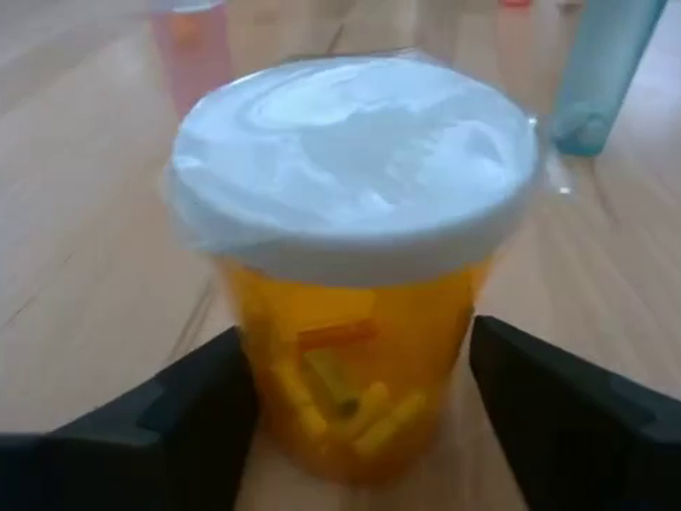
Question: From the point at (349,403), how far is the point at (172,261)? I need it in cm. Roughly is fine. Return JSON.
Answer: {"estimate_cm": 6}

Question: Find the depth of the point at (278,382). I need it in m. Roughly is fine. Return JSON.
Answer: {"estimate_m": 0.08}

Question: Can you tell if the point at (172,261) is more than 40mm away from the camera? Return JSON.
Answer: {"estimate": true}

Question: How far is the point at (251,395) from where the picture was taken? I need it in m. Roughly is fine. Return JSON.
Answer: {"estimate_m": 0.09}

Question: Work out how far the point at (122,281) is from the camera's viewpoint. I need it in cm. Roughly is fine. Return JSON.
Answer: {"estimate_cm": 10}

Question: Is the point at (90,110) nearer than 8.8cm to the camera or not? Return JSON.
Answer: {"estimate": false}

